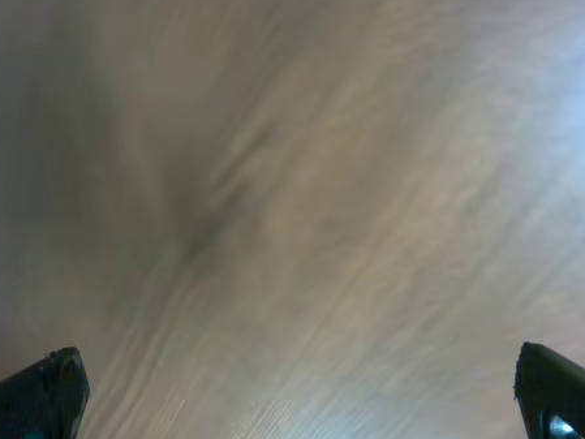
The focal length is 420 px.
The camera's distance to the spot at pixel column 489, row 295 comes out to 8.2 inches.
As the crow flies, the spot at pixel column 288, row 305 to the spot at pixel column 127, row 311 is 4.1 inches.
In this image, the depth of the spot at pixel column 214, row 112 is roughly 8.4 inches.
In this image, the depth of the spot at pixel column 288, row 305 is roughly 9.2 inches.
